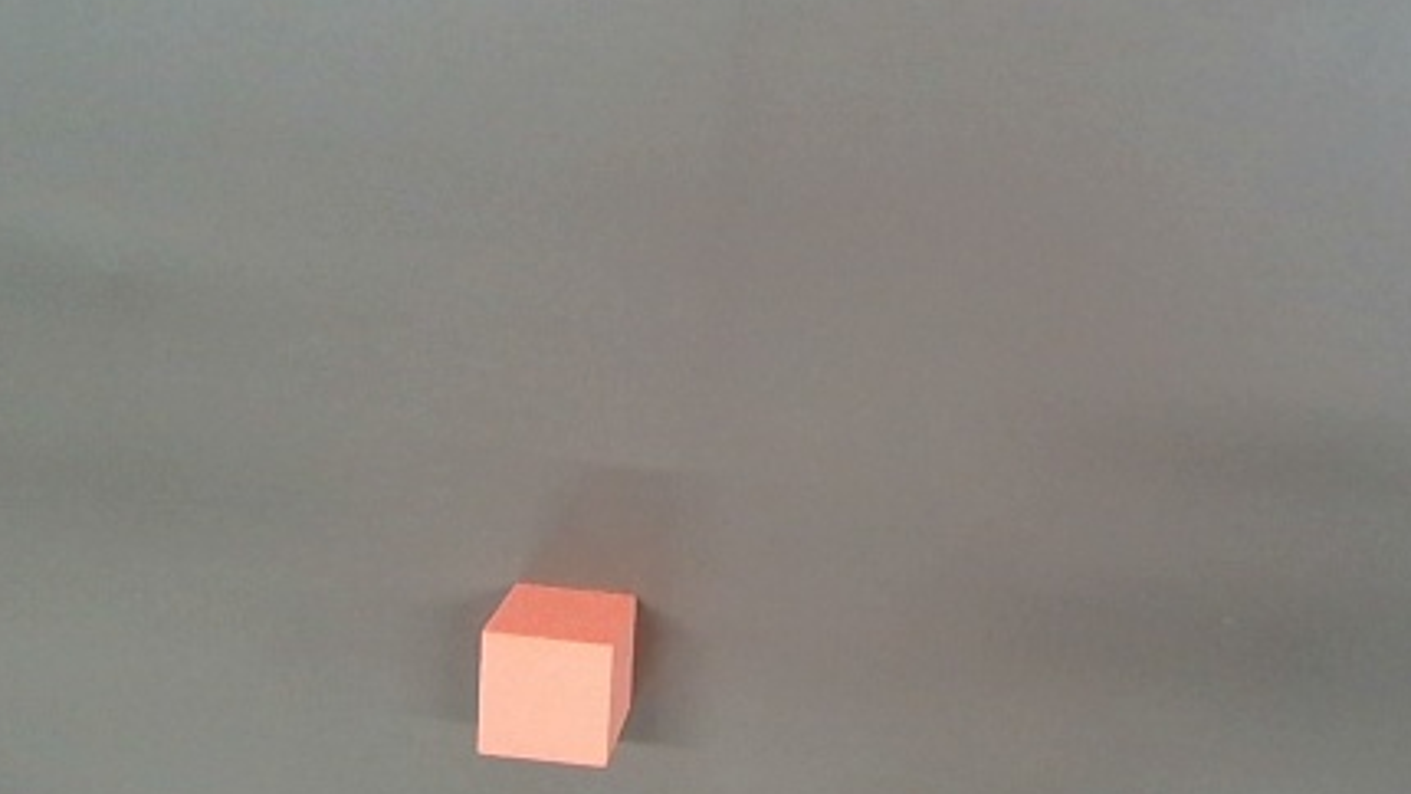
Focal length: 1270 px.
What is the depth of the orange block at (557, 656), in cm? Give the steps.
Physical span ≈ 8.1 cm
Edges: (547, 758), (564, 589)
Span in the image = √((564 - 547)² + (758 - 589)²) = 170 px
Distance = focal length × physical span / span in the image = 1270 × 8.1 / 170 = 60.5 cm
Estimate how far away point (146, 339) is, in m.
0.595
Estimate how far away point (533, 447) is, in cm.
60.9
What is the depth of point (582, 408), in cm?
60.3
